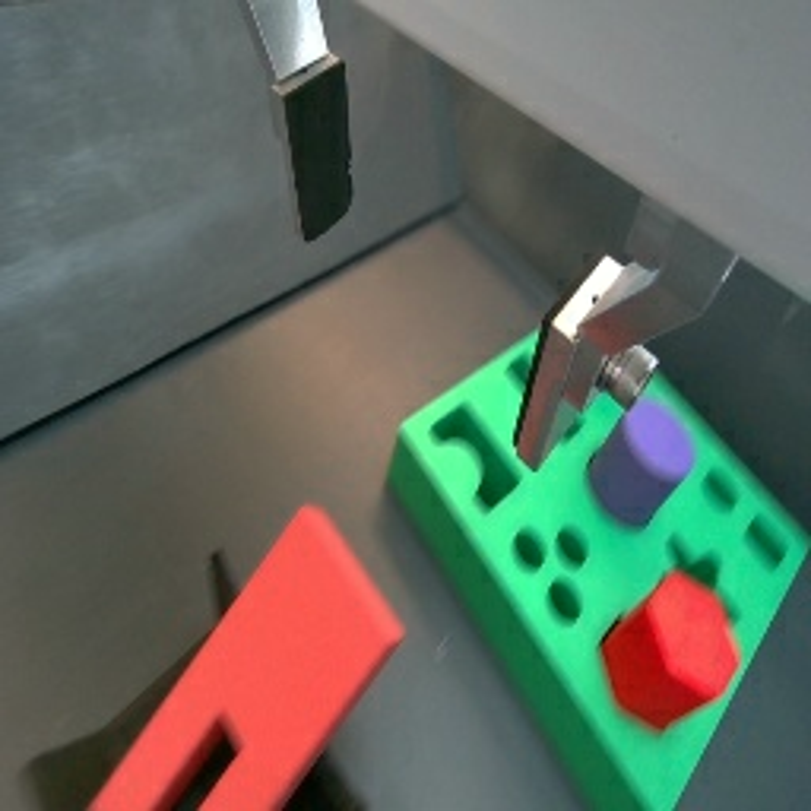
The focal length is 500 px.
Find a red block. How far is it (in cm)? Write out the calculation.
Position in the image: (308, 632)
Edge pixels: (200, 655), (324, 743)
Apparent span = sqrt((324 - 200)**2 + (743 - 655)**2) = 152 px
Actual span ~ 6.7 cm
Distance from the camera = focal length * actual span / apparent span = 500 * 6.7 / 152 = 22.0 cm
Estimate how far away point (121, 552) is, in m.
0.318
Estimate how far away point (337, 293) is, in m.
0.477
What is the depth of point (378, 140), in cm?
52.0
